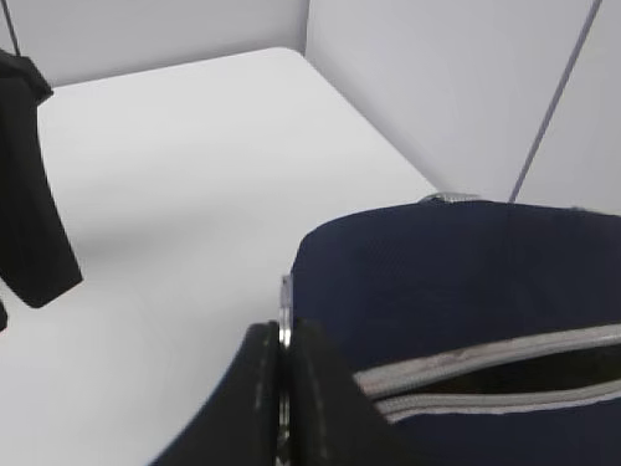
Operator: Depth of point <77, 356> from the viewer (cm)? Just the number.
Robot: 45.4
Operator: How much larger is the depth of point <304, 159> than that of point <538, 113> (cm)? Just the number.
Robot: 15.0
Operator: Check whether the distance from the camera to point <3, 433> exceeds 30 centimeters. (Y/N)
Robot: Y.
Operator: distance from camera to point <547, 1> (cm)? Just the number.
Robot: 47.1
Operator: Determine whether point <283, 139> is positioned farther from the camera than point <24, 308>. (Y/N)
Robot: Y.
